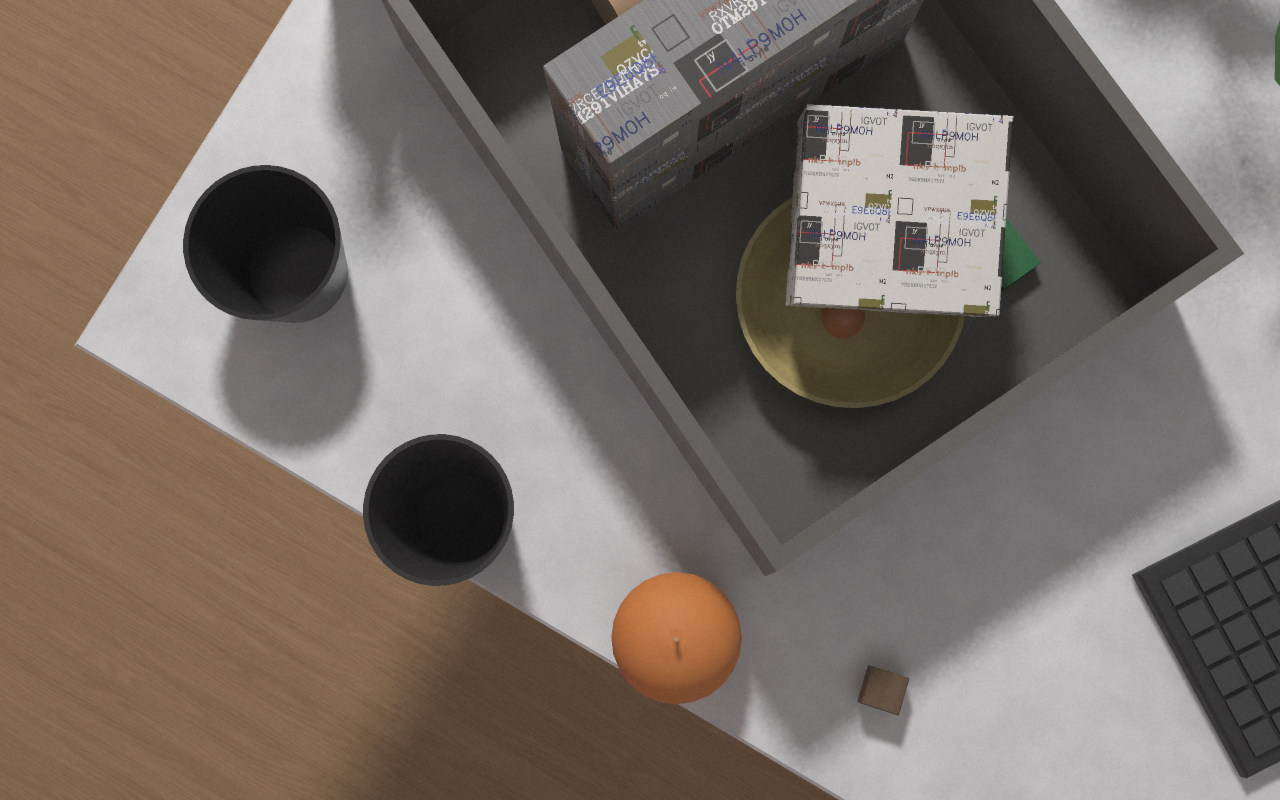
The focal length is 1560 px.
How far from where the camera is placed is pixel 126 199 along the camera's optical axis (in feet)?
5.354

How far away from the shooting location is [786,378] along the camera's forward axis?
911mm

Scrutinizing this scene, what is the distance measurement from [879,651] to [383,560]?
0.975 feet

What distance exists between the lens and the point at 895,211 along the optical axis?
2.730 feet

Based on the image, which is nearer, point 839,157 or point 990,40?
point 839,157

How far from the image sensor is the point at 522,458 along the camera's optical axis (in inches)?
37.05

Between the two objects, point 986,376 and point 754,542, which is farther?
point 986,376

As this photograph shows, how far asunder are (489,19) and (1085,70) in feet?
1.201

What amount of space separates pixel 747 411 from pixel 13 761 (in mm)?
995

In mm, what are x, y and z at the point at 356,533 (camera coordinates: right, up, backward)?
(-288, -135, -1579)

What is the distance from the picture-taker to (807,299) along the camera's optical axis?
0.836 metres

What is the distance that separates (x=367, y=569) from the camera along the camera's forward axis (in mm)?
1574

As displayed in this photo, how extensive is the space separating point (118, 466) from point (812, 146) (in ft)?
3.307

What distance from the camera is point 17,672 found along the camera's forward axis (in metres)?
1.570

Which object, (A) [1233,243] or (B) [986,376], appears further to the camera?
(B) [986,376]

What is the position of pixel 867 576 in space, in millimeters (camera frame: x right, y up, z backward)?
(135, -105, -926)

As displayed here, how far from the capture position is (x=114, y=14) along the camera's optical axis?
5.444ft
